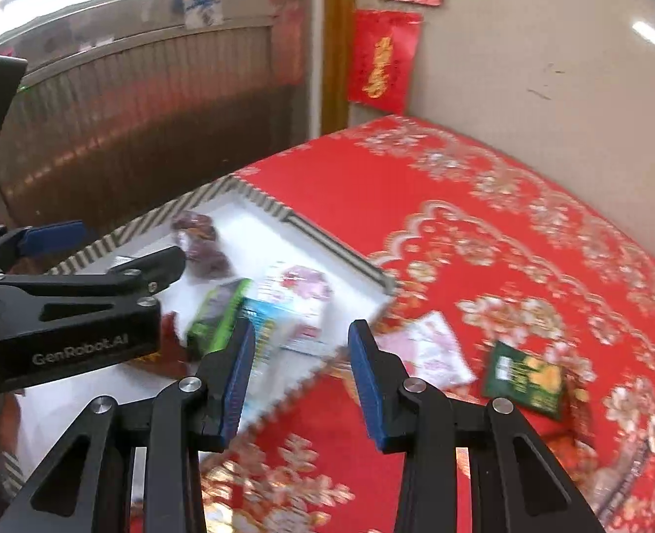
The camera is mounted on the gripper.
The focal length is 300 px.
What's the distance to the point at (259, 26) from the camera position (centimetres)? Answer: 46.7
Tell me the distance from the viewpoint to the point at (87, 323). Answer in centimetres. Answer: 6.6
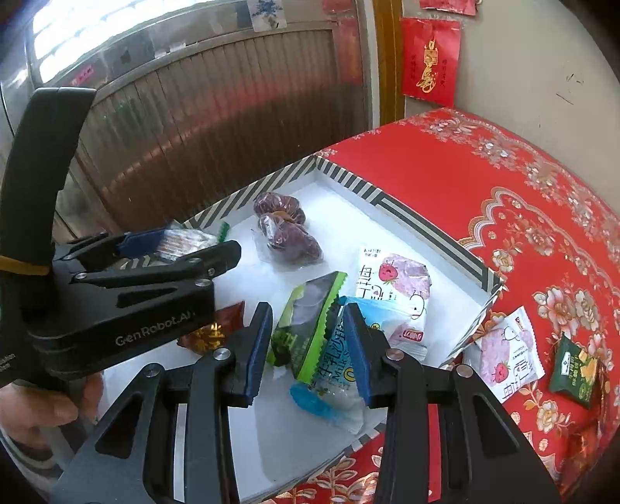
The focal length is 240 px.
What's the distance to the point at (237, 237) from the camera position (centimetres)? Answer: 23.3
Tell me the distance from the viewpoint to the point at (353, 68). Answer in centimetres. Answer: 48.3
